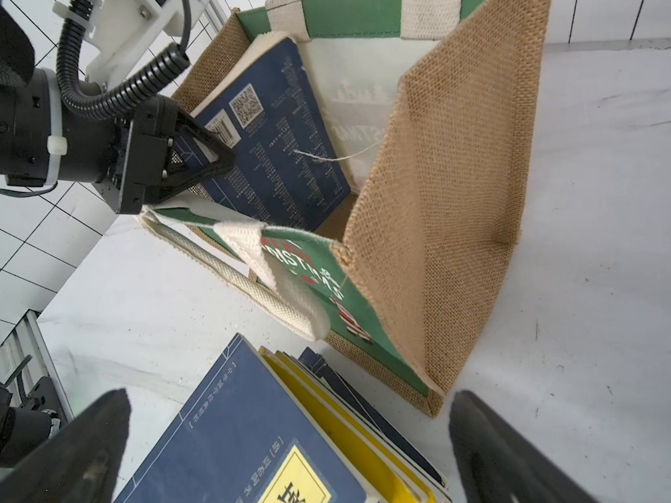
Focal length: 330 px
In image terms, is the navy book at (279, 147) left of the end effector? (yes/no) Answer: yes
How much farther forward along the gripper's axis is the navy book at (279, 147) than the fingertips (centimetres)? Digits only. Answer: 24.4
